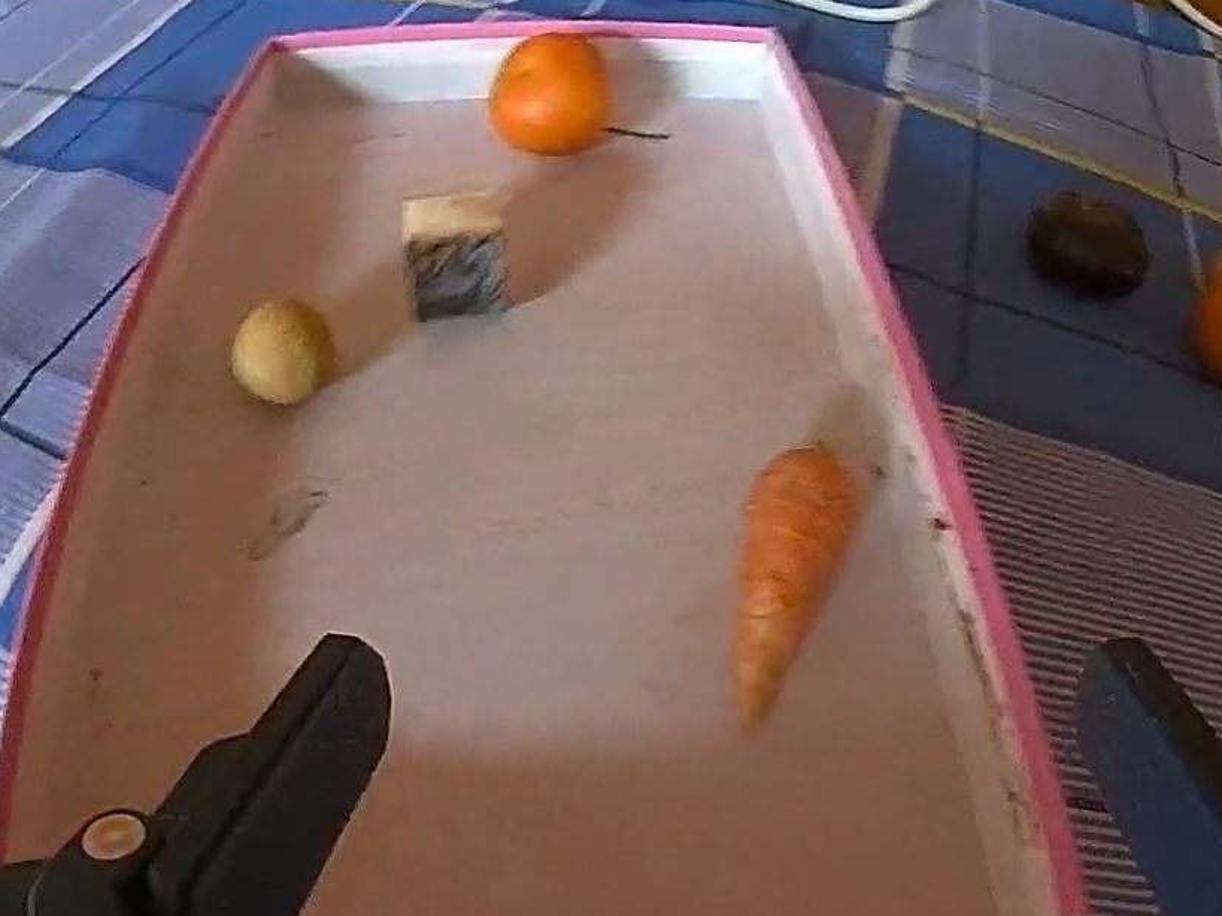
- With the carrot as the reference, is the pink-rimmed white tray @ [910, 375] down or up on screen?
- up
- I need the small block @ [455, 258] at the carrot. Do I move it left or right in the picture?
- right
- Which way, left or right, should the pale round fruit @ [279, 352] be dragged across the image to reach the pink-rimmed white tray @ [910, 375]?
- right
- To drag the pale round fruit @ [279, 352] across to the carrot, does it go up or down in the image?
- down
- In the image, should the small block @ [455, 258] move up or down to reach the carrot?
- down
